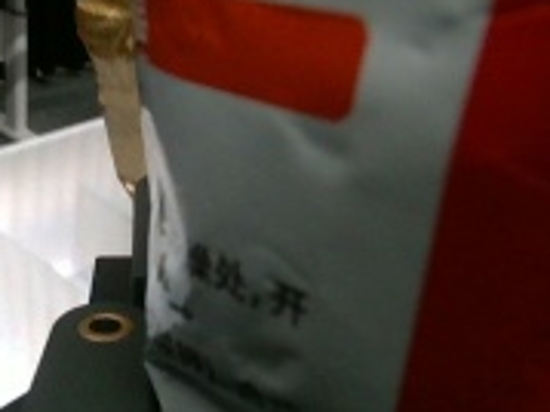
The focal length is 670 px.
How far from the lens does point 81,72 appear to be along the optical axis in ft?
8.060

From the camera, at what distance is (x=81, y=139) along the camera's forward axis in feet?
1.189

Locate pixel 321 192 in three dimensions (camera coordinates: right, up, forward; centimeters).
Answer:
(0.3, 0.1, 5.5)

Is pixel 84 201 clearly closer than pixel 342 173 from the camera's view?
No

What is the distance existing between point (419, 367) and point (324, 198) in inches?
0.61

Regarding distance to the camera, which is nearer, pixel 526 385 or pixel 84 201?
pixel 526 385

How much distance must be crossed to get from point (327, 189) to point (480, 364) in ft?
0.057

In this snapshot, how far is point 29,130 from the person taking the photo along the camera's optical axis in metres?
1.999

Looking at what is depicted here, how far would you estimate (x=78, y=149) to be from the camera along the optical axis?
1.194 ft

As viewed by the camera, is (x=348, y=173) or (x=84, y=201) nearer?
(x=348, y=173)

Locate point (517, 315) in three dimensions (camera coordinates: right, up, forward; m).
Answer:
(0.017, -0.008, 0.051)

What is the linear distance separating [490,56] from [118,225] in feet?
1.056

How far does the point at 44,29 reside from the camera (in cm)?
222.1

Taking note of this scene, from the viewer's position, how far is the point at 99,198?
14.14 inches

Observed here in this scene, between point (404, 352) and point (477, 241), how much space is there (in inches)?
0.47

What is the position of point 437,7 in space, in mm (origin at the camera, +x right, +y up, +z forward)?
(11, 13, 46)

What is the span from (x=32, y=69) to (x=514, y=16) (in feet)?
7.967

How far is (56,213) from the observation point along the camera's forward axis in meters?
0.368

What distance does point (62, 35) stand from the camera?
90.72 inches

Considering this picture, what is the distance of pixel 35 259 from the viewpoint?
0.250 metres
